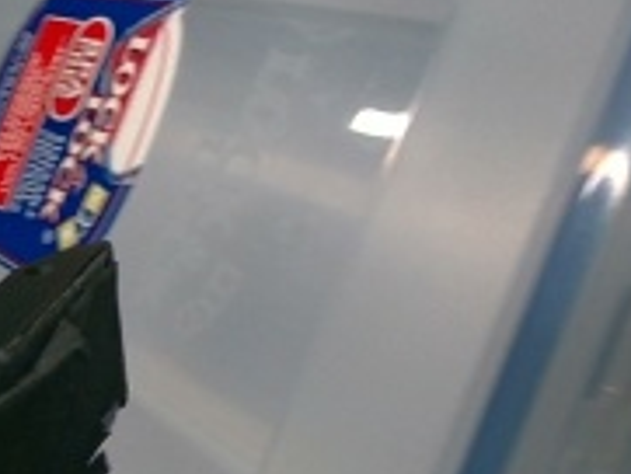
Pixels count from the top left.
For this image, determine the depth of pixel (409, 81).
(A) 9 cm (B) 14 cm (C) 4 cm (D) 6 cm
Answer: A
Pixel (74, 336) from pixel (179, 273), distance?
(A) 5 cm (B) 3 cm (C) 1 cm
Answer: B
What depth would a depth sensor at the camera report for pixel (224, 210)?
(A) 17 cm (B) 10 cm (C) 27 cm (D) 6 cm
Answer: B
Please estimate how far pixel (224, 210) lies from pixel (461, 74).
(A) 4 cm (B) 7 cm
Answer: A
